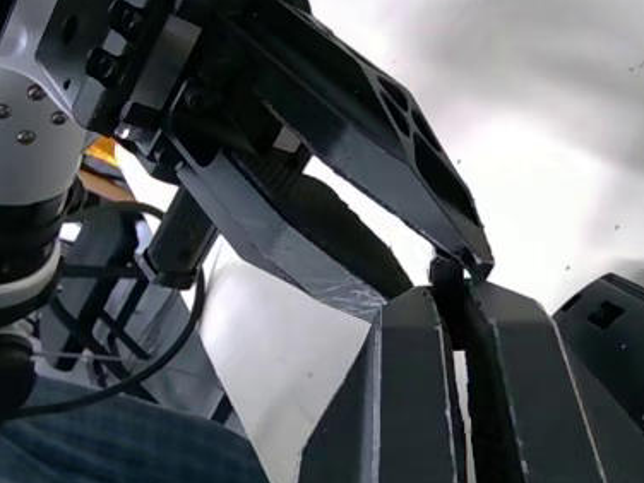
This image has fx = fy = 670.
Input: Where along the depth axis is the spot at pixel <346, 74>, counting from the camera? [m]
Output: 0.118 m.
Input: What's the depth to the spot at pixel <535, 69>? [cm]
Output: 24.2 cm.
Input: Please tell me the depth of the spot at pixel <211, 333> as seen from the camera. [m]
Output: 0.374 m.
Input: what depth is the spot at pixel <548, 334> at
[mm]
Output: 73 mm.
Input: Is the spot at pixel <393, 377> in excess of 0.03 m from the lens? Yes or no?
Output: Yes.
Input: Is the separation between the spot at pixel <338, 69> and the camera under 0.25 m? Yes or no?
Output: Yes.
